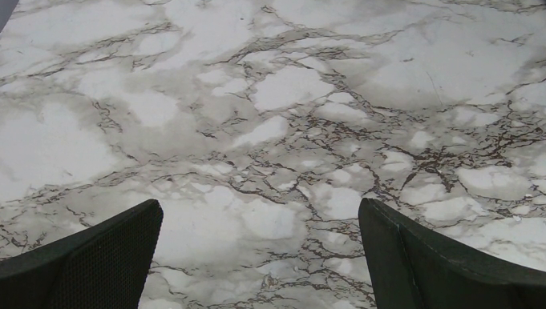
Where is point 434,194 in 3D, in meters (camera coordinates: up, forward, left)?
(-0.024, 0.203, -0.095)

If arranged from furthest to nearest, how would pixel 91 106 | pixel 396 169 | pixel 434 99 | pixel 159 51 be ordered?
pixel 159 51
pixel 91 106
pixel 434 99
pixel 396 169

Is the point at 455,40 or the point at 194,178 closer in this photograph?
the point at 194,178

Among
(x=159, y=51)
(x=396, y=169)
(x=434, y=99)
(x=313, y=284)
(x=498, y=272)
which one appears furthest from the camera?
(x=159, y=51)

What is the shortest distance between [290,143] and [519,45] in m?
0.191

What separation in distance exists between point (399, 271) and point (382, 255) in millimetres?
17

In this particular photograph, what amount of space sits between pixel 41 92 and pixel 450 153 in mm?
308

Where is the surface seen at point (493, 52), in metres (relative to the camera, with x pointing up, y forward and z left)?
(0.076, 0.258, -0.164)

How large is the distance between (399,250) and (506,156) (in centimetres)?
15.5

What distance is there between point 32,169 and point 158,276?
127 mm

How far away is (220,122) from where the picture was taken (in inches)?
9.69

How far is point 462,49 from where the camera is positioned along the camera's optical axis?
10.34 inches

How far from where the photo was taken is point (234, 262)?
0.631ft

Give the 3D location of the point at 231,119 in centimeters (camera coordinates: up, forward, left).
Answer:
(2.4, 24.7, 2.9)

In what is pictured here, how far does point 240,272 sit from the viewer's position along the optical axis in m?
0.189

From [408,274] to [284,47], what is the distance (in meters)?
0.221

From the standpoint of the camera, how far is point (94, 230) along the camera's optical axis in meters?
0.105

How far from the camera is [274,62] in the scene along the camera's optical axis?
0.894 feet

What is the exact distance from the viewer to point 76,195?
0.737 ft

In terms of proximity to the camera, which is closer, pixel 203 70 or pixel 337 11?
pixel 203 70

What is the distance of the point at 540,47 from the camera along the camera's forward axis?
0.256 meters

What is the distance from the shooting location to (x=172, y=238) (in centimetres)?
20.3
